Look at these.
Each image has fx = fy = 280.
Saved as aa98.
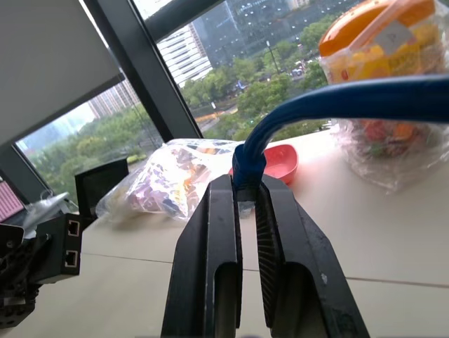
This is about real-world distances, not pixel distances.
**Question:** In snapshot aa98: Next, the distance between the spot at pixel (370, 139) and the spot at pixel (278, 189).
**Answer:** about 14.4 inches

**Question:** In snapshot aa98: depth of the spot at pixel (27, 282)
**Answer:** about 8.9 inches

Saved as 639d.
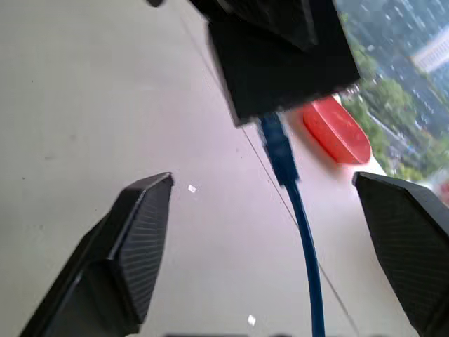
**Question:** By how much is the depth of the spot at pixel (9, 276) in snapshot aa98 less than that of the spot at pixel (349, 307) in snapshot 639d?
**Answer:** 3.2 inches

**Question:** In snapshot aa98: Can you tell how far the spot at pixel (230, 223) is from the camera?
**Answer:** about 2.7 inches

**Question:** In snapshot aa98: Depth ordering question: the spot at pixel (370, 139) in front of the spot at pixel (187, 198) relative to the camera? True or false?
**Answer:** true

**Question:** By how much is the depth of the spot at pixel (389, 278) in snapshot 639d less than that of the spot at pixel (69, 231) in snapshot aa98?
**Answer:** 6.1 inches

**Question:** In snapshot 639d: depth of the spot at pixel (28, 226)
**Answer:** about 6.7 inches

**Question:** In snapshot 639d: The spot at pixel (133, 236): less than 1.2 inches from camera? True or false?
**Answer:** false

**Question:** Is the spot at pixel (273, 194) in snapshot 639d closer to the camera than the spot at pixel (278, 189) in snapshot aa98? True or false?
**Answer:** false

